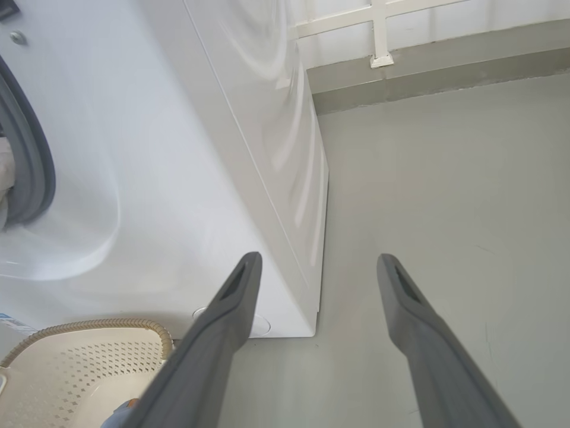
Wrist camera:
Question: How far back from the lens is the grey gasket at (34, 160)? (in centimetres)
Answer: 25.7

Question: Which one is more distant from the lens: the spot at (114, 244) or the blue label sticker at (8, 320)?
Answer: blue label sticker at (8, 320)

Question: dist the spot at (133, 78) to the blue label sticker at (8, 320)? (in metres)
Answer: 0.591

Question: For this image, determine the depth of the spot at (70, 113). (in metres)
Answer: 0.216

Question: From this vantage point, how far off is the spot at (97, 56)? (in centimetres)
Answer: 16.7

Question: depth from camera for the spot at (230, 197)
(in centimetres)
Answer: 23.3

